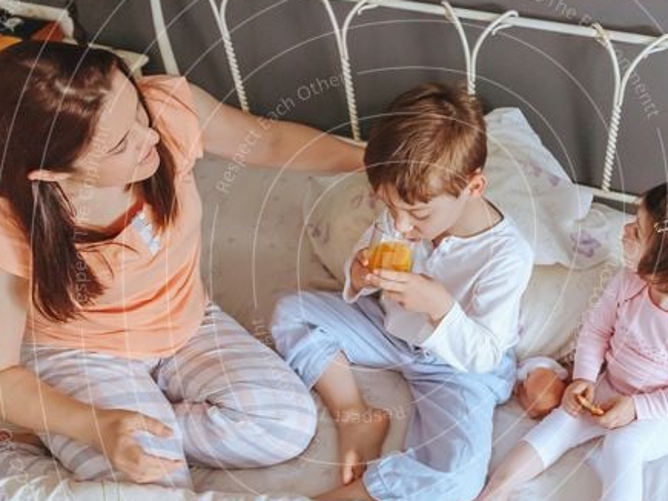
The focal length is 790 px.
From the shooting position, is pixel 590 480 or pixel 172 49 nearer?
pixel 590 480

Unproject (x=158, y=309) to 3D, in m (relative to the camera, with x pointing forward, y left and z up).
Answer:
(0.98, 0.21, -0.07)

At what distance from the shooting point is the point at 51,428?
905mm

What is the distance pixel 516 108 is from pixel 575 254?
9.3 inches

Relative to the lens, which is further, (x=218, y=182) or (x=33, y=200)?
(x=218, y=182)

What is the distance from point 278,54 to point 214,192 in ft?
0.78

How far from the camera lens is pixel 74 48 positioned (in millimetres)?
755

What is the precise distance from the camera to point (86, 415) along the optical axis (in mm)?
889

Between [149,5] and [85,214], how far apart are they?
22.5 inches

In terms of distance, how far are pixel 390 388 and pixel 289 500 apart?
21 centimetres

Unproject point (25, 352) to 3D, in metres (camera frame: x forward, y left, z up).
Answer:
(0.98, 0.37, -0.13)

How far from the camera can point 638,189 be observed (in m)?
1.08

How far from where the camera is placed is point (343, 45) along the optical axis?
45.2 inches

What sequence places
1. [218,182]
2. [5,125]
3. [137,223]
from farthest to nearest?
[218,182], [137,223], [5,125]

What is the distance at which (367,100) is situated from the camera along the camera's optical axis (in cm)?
122

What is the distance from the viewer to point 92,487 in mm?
806

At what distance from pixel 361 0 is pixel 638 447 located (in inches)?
27.2

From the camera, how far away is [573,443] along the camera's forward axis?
0.86 metres

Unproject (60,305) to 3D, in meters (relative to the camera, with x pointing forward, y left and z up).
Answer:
(0.91, 0.31, -0.06)

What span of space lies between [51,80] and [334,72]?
0.56 meters

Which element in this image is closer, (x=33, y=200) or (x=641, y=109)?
(x=33, y=200)

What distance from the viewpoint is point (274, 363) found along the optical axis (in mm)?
974

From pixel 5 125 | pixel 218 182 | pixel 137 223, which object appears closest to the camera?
pixel 5 125
